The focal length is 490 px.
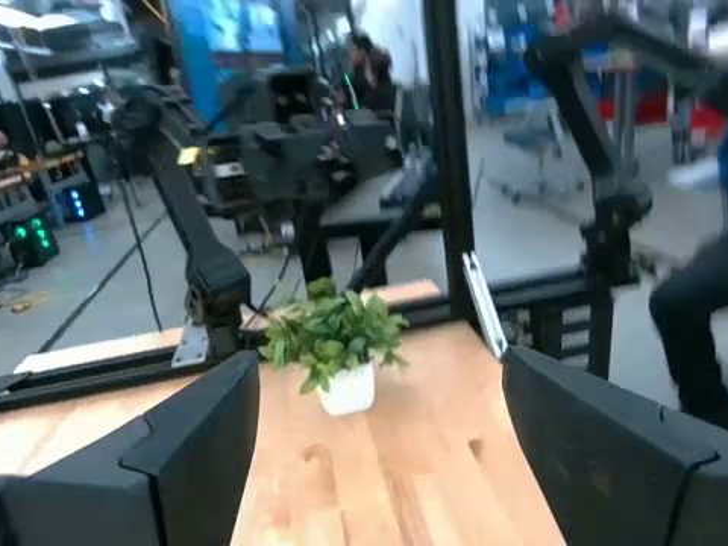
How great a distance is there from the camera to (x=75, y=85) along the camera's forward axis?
15.805ft

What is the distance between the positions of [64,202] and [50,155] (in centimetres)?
52.2

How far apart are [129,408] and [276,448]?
24.6 centimetres

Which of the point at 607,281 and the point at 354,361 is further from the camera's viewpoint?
the point at 607,281

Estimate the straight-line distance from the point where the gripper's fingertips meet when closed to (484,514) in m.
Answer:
0.39

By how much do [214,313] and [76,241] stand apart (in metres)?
5.25

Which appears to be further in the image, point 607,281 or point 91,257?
point 91,257

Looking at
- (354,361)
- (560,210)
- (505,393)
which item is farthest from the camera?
(560,210)

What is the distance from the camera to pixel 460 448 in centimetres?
51.3

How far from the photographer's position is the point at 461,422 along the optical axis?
0.55 metres

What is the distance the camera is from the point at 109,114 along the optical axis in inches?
24.66

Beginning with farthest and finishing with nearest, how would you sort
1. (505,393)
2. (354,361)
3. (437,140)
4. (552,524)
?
(437,140) > (354,361) > (552,524) > (505,393)

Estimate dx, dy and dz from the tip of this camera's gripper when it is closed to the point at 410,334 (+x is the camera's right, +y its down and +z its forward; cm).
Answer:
(6.5, 7.3, 63.8)

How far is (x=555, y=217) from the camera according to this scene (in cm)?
361.4

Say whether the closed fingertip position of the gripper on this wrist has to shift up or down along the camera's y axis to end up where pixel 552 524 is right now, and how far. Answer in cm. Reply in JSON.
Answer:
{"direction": "down", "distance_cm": 19.1}

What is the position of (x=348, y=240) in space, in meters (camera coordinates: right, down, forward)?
(-0.043, -0.082, 1.241)

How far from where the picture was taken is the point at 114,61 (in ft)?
16.05

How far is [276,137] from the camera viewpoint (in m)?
0.40

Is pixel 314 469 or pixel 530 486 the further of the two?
pixel 314 469

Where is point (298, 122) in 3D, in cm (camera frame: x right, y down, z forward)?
(-5.9, -13.2, 42.8)

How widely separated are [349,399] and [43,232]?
5164 mm

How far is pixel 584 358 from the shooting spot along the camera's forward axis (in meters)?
0.79

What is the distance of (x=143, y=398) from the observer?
669 mm

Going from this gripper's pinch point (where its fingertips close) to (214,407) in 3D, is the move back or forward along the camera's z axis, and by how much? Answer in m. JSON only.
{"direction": "back", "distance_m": 0.035}

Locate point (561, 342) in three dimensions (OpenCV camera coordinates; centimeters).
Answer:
(30.7, 10.8, 78.3)

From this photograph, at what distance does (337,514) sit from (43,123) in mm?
5668

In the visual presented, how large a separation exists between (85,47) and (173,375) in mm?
5365
